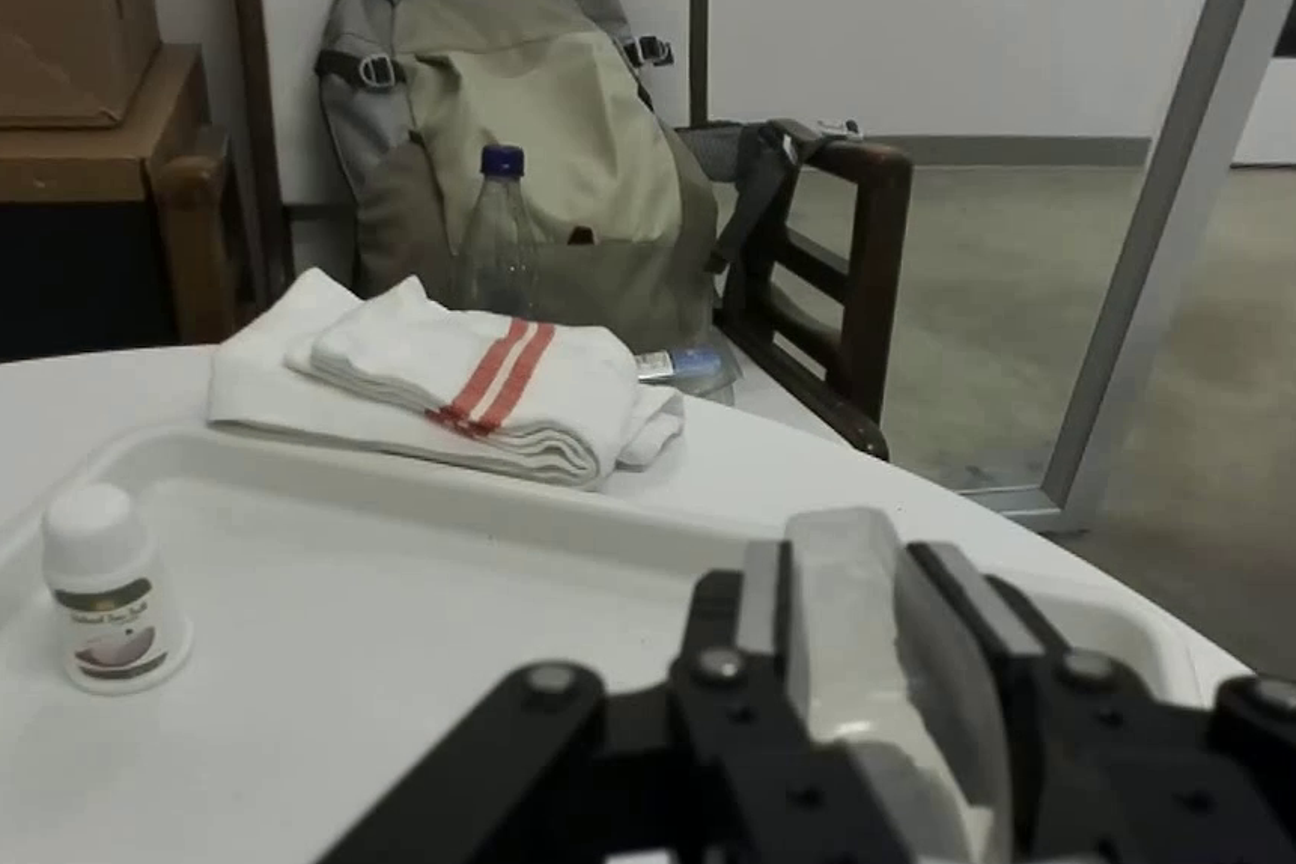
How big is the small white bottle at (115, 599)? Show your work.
True span ≈ 7.8 cm
Edge pixels: (87, 487), (138, 690)
Span in pixels = √((138 − 87)² + (690 − 487)²) = 209 px
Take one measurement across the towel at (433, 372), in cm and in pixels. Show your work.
True span ≈ 22.1 cm
Edge pixels: (235, 336), (681, 417)
Span in pixels = √((681 − 235)² + (417 − 336)²) = 453 px
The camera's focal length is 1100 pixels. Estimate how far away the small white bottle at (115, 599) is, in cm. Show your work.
Depth = focal length × true span / span in pixels = 1100 × 7.8 / 209 = 41.1 cm
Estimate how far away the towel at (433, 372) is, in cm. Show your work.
Depth = focal length × true span / span in pixels = 1100 × 22.1 / 453 = 53.7 cm
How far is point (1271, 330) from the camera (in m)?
2.700
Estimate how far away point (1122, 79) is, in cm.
213.4
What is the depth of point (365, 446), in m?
0.497
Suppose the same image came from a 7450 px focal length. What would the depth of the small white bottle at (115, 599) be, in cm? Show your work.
Depth = focal length × true span / span in pixels = 7450 × 7.8 / 209 = 278.0 cm
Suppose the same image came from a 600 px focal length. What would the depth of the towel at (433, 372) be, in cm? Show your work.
Depth = focal length × true span / span in pixels = 600 × 22.1 / 453 = 29.3 cm
